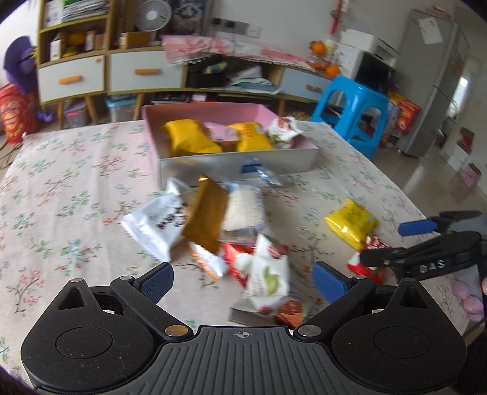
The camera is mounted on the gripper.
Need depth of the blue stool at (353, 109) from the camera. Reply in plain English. 99.3 centimetres.
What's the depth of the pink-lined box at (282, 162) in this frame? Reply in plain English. Roughly 33.4 centimetres from the viewpoint.
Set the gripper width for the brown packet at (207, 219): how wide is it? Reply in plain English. roughly 3.5 centimetres
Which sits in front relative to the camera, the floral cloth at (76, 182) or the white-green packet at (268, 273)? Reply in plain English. The white-green packet, I think.
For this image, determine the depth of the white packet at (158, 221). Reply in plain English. Roughly 20.9 centimetres.
